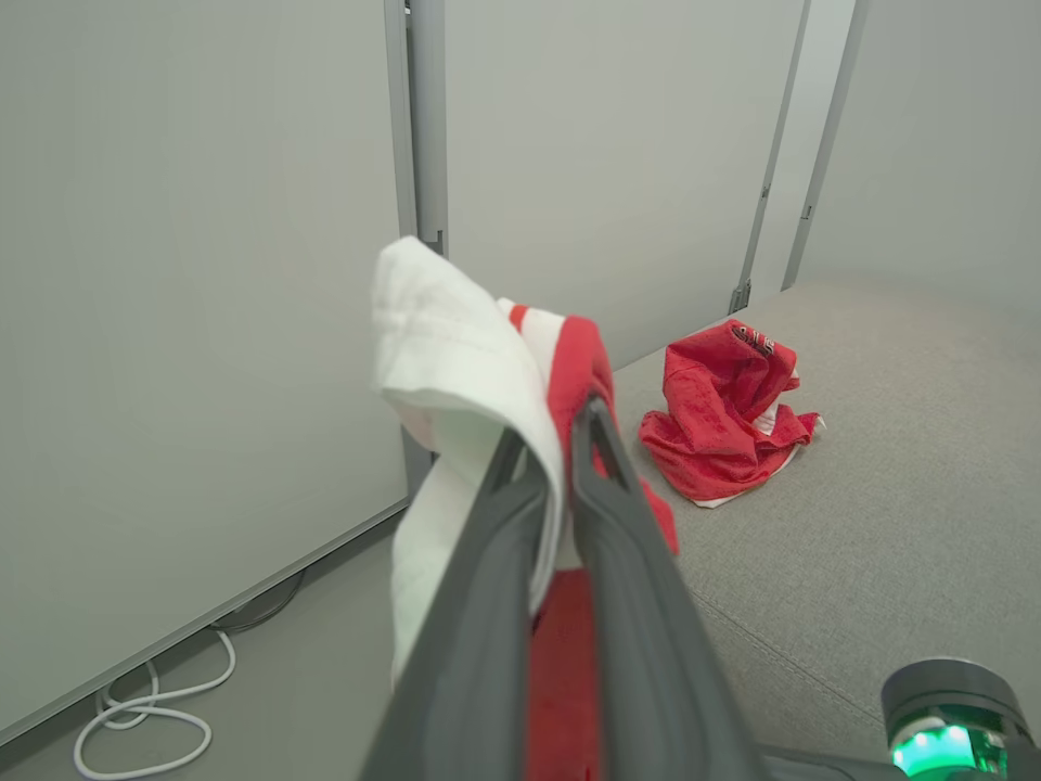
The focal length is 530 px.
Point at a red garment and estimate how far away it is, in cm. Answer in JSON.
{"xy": [720, 446], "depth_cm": 46.3}
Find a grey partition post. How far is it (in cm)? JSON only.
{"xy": [836, 104], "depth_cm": 119.7}
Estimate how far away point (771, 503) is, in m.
0.471
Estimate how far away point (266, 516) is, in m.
0.670
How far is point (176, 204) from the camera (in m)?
0.481
